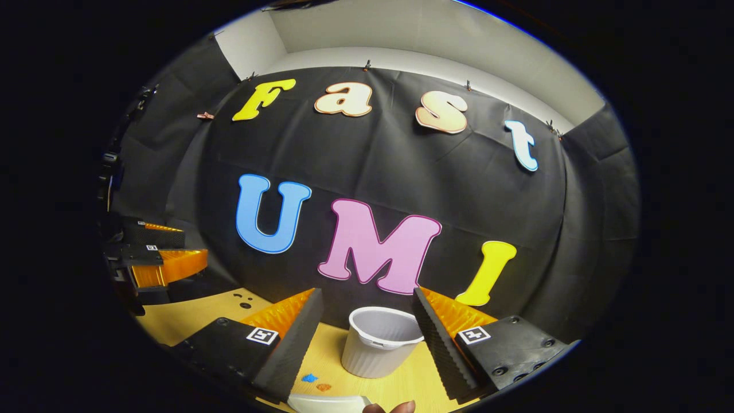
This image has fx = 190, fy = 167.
Calculate the distance from the spot at (x=310, y=210) to the spot at (x=498, y=108). Use inches. A rough figure will do.
around 34 in
Any idea how far the spot at (x=496, y=287) is from the spot at (x=332, y=258)? Use inches. A rough figure will do.
around 24 in
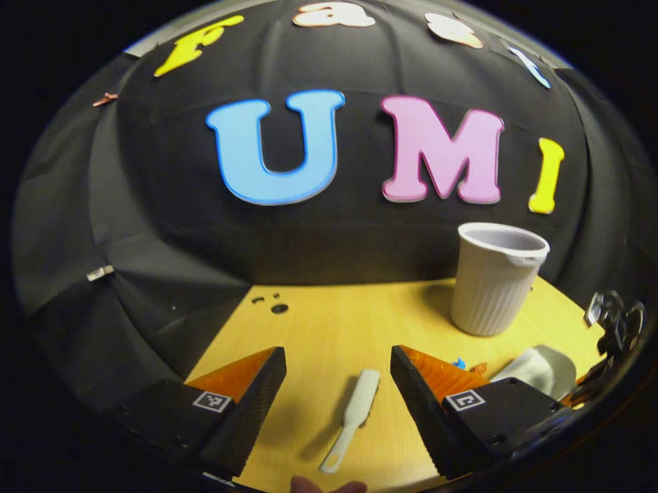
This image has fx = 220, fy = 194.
Calculate the distance from the spot at (x=345, y=350) to the spot at (x=434, y=170). Use inches. A rough figure will do.
around 20 in
Any idea how far the spot at (x=200, y=114) is from the spot at (x=266, y=284)? Use inches. A rough figure will do.
around 24 in
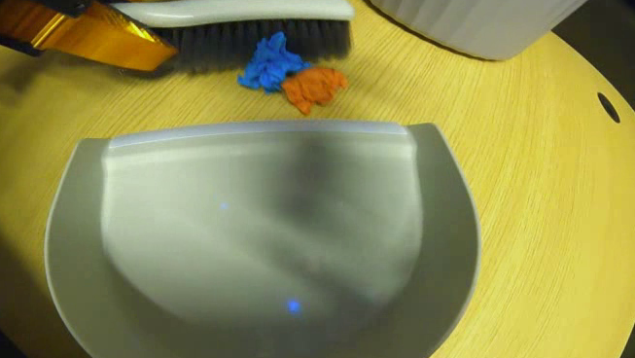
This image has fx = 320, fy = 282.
Calculate the distance from the spot at (x=194, y=176) to the spot at (x=364, y=197). Use inches. A rough figure will do.
around 4 in
Any idea how far the spot at (x=166, y=153) is from the spot at (x=360, y=134)? Use inches. A rough figure will do.
around 4 in
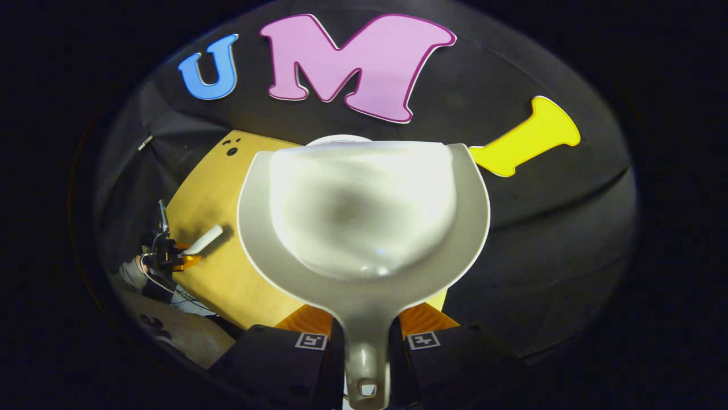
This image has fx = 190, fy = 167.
Calculate the distance from the spot at (x=515, y=160) to the spot at (x=229, y=249). Use inches. A rough figure will do.
around 32 in
Any idea how far the spot at (x=239, y=324) is from the spot at (x=281, y=187)? Use inches. A rough figure will do.
around 21 in
